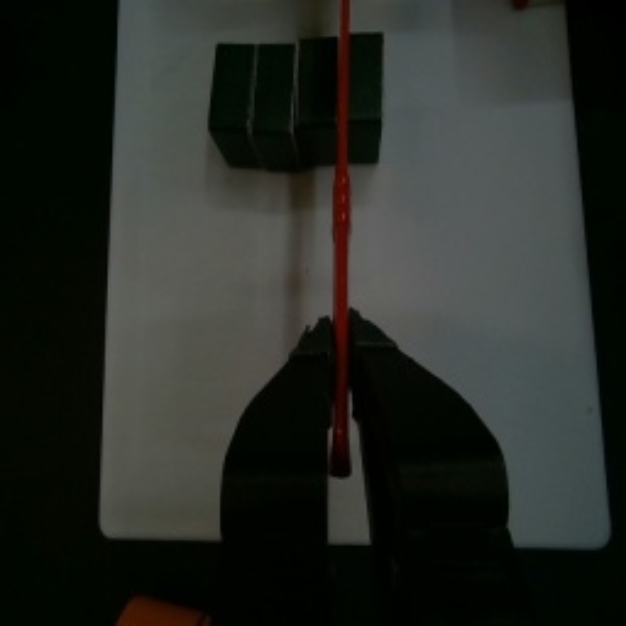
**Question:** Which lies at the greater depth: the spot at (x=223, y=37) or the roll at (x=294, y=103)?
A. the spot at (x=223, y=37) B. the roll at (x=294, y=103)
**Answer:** A.

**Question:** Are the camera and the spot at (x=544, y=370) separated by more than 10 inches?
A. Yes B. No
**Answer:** B.

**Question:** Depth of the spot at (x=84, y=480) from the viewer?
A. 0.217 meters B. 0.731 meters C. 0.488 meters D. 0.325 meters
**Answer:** A.

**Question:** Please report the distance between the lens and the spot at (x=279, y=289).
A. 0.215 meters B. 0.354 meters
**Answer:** A.

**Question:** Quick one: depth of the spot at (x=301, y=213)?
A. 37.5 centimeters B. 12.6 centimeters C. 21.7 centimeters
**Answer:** C.

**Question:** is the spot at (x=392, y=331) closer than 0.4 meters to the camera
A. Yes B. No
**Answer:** A.

